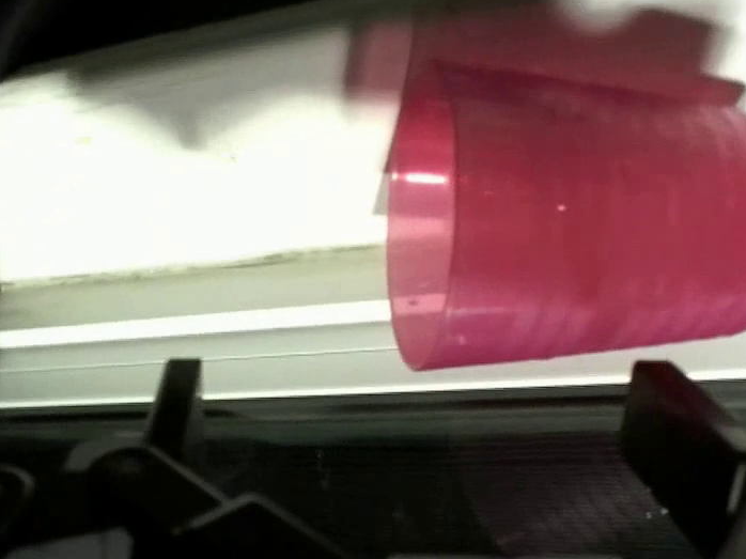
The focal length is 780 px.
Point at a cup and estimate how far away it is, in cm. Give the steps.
Position in the image: (597, 222)
Edges: (599, 86), (599, 351)
Size in pixels = 351 - 86 = 265 px
Actual size ≈ 6.4 cm
Depth = focal length × actual size / size in pixels = 780 × 6.4 / 265 = 18.8 cm
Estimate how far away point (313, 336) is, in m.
0.291
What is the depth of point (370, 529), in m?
0.322
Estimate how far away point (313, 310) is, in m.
0.286
